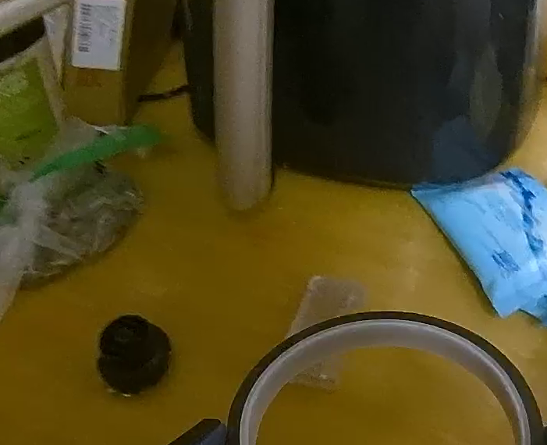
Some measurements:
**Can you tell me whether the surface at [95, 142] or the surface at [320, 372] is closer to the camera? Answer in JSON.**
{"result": "surface at [320, 372]"}

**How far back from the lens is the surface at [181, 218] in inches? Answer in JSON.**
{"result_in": 15.2}

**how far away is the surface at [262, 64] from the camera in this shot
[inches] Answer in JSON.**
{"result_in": 11.6}

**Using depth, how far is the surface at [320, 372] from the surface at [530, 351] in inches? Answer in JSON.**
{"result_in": 4.2}

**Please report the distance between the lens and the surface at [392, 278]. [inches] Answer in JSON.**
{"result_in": 12.7}

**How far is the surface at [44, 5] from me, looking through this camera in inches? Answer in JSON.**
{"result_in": 16.5}

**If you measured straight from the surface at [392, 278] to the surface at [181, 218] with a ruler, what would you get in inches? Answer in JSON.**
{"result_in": 5.8}

